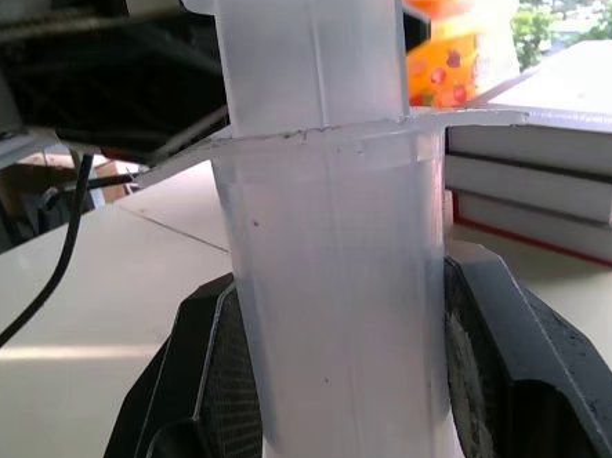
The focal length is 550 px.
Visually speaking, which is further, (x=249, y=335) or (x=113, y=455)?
(x=249, y=335)

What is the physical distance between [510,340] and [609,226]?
15.51 inches

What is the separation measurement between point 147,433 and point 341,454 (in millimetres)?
42

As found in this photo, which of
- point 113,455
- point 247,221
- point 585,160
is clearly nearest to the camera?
point 113,455

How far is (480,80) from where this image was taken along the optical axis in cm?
57.9

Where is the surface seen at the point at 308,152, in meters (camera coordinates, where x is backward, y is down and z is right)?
(-0.078, -0.011, 0.000)

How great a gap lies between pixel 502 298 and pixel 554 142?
1.250 feet

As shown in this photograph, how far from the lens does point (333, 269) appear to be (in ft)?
0.275

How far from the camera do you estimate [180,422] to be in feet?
0.200

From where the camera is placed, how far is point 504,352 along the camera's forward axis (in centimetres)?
6.4

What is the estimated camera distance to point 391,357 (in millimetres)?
88

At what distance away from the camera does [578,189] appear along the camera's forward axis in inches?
16.15

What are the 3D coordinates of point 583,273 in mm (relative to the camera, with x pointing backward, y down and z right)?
(-420, 35, 212)

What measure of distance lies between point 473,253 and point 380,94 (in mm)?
29

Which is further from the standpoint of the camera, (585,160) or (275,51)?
(585,160)

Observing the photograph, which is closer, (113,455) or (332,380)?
(113,455)

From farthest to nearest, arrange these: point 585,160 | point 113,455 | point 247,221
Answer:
point 585,160
point 247,221
point 113,455

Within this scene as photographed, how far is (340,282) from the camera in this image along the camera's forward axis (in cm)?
8.4

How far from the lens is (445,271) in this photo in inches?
3.51

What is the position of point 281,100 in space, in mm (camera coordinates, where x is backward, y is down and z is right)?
(-82, -19, -4)

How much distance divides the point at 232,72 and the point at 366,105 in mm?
21

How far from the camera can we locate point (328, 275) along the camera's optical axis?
0.084 m

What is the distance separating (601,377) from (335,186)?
0.136 ft
